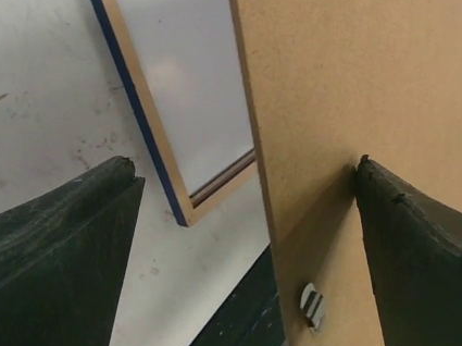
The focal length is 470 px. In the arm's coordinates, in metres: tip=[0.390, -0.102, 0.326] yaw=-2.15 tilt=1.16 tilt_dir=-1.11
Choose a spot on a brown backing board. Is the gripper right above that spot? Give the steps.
Brown backing board: pixel (376, 10)
Going straight down, the gripper lands at: (244, 167)
Error right in the image ≈ 0.029 m
Error up in the image ≈ 0.051 m
Image right, in the arm's axes = (cos(yaw), sin(yaw)) = (cos(-2.15), sin(-2.15)) = (-0.547, -0.837)
Image up, in the arm's axes = (-sin(yaw), cos(yaw)) = (0.837, -0.547)
Move = error right · image right + error up · image up = 0.029 · (-0.547, -0.837) + 0.051 · (0.837, -0.547) = (0.027, -0.052) m
Goal = tip + move = (0.390, -0.102) + (0.027, -0.052) = (0.417, -0.154) m
Length of the move = √(0.027² + (-0.052)²) = 0.059 m
Lined up (within 0.02 m)? 0.059 ≥ 0.02, so no
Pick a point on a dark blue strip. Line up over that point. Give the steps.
Dark blue strip: pixel (172, 192)
Going straight down, the gripper lands at: (244, 167)
Error right in the image ≈ 0.207 m, after correcting for the viewing angle (in raw pixels, the point is left of the landing spot)
Error up in the image ≈ -0.059 m
Image right, in the arm's axes = (cos(yaw), sin(yaw)) = (cos(-2.15), sin(-2.15)) = (-0.547, -0.837)
Image up, in the arm's axes = (-sin(yaw), cos(yaw)) = (0.837, -0.547)
Move = error right · image right + error up · image up = 0.207 · (-0.547, -0.837) + (-0.059) · (0.837, -0.547) = (-0.163, -0.141) m
Goal = tip + move = (0.390, -0.102) + (-0.163, -0.141) = (0.227, -0.243) m
Length of the move = √((-0.163)² + (-0.141)²) = 0.216 m
Lined up before the move (within 0.02 m)? 0.216 ≥ 0.02, so no
